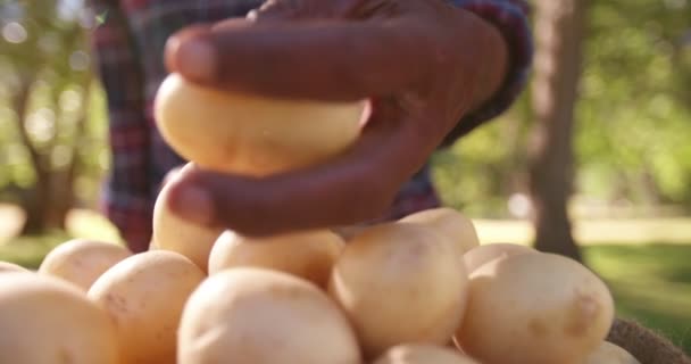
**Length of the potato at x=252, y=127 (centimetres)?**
7.6

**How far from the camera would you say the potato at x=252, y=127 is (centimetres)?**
45.0

